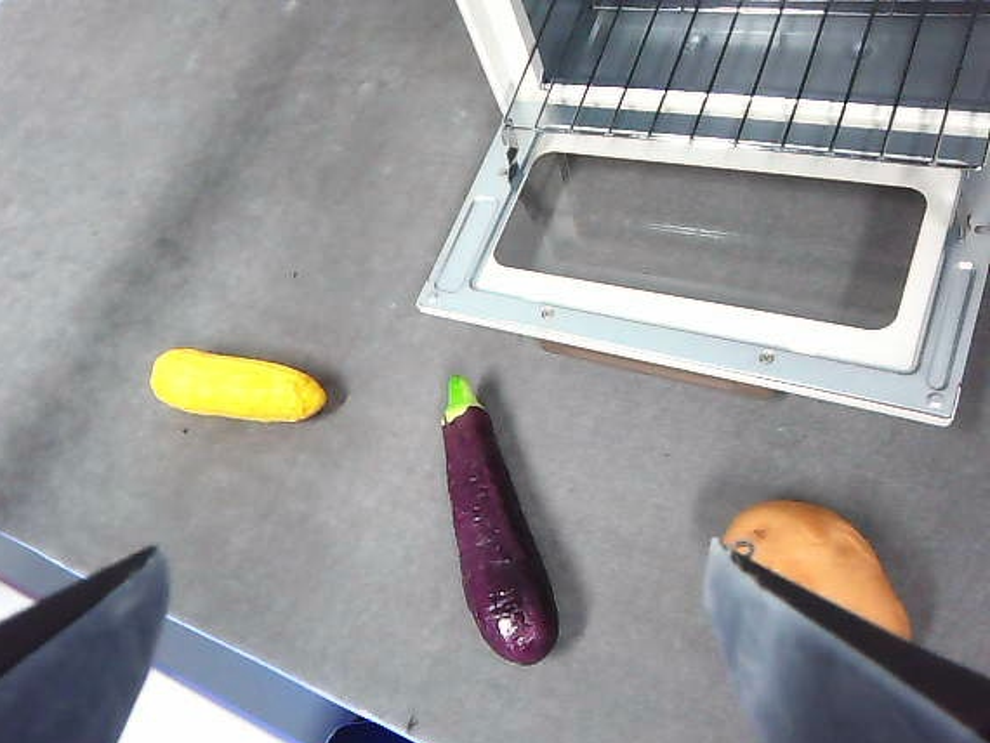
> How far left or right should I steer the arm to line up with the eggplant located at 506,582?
right: 3.1 centimeters
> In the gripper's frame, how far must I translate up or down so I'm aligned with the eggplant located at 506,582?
down: 15.5 centimeters
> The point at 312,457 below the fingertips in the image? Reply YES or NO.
NO
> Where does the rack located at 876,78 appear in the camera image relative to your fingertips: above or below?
above
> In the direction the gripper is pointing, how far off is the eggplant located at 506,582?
23.0 centimeters
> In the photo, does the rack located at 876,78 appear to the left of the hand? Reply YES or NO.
NO
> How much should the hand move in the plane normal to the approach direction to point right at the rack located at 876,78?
right: 24.2 centimeters; up: 8.9 centimeters
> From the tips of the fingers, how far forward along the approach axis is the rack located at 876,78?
36.6 centimeters
